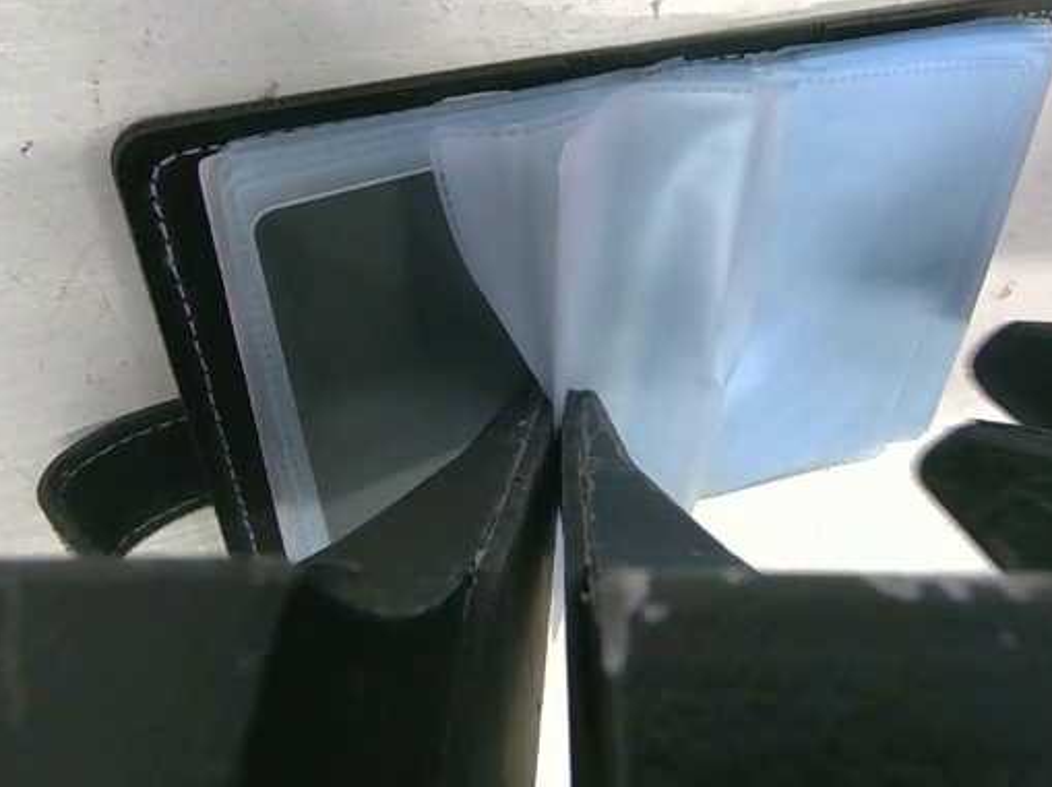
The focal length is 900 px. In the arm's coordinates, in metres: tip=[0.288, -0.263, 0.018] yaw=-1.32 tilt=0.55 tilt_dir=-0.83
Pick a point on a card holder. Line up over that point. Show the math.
Card holder: at (670, 224)
Where the gripper would land: (534, 370)
Error right in the image ~ 0.021 m
Error up in the image ~ 0.029 m
Image right, in the arm's axes = (cos(yaw), sin(yaw)) = (cos(-1.32), sin(-1.32)) = (0.248, -0.969)
Image up, in the arm's axes = (-sin(yaw), cos(yaw)) = (0.969, 0.248)
Move = error right * image right + error up * image up = 0.021 * (0.248, -0.969) + 0.029 * (0.969, 0.248) = (0.033, -0.013) m
New position = tip + move = (0.288, -0.263) + (0.033, -0.013) = (0.321, -0.276) m
Length of the move = sqrt(0.033**2 + (-0.013)**2) = 0.035 m
Already lined up (within 0.02 m)? 0.035 >= 0.02, so no
